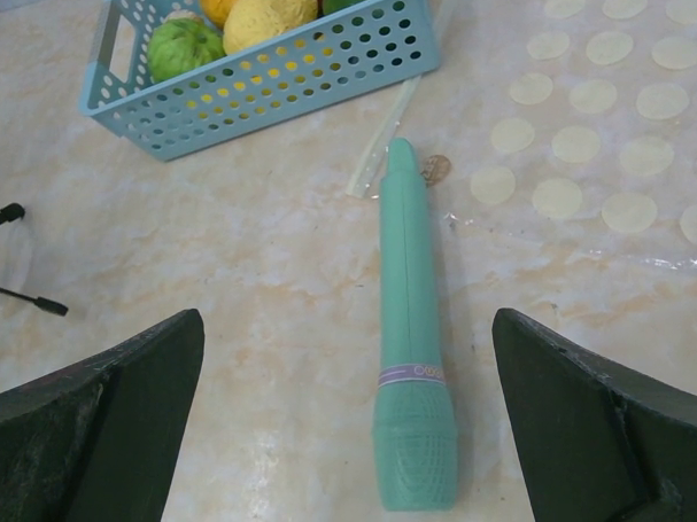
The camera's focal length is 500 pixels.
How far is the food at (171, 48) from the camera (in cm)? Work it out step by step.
Real size ≈ 6.3 cm
Opposite edges: (147, 58), (214, 31)
Size in the image = √((214 - 147)² + (58 - 31)²) = 72 px
Distance from the camera = focal length × real size / size in the image = 500 × 6.3 / 72 = 43.8 cm
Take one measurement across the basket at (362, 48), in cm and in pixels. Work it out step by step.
Real size ≈ 29.0 cm
Opposite edges: (87, 65), (438, 65)
Size in the image = 438 - 87 = 351 px
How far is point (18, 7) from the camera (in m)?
0.731
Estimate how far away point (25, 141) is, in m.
0.563
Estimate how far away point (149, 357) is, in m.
0.108
